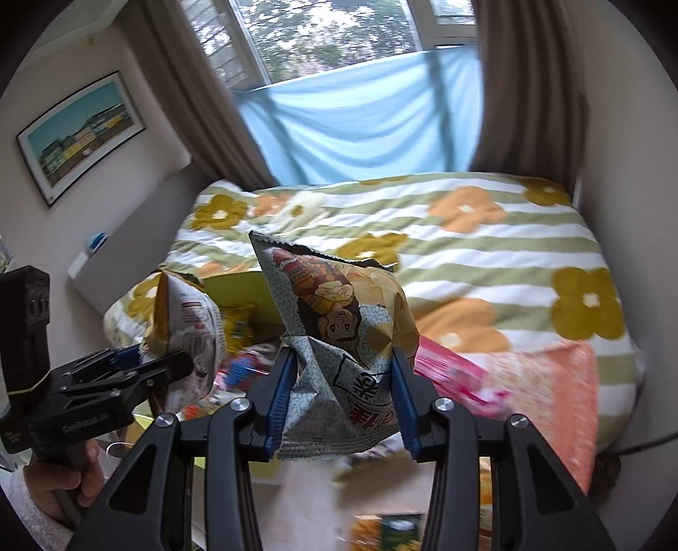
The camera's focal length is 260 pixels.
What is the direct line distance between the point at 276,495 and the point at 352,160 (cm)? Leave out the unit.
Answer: 151.3
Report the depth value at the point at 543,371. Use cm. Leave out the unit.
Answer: 28.4
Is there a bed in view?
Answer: Yes
